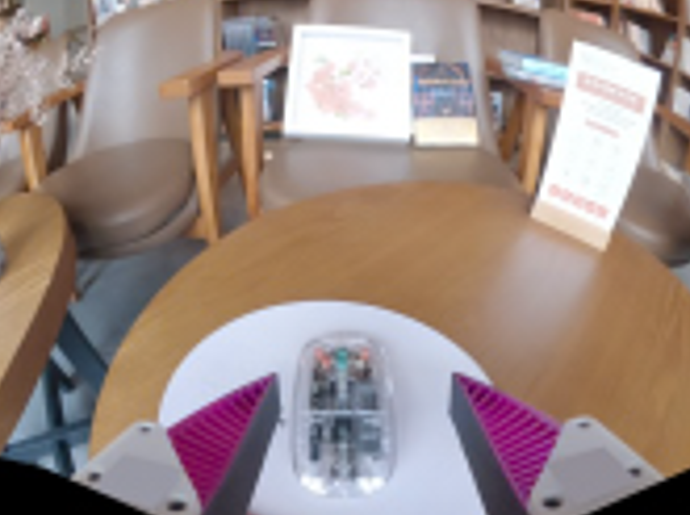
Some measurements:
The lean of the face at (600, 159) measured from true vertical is 1 degree.
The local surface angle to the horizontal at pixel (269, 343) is 1 degree.
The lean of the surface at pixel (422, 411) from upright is 90 degrees.
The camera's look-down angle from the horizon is 40 degrees.
